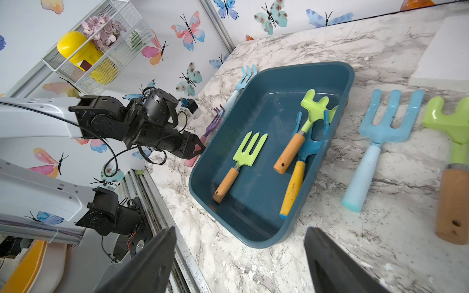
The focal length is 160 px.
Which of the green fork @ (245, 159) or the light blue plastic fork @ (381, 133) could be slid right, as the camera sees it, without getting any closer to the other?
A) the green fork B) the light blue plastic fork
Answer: B
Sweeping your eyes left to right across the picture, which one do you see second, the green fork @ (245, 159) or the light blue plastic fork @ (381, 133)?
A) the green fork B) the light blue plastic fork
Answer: B
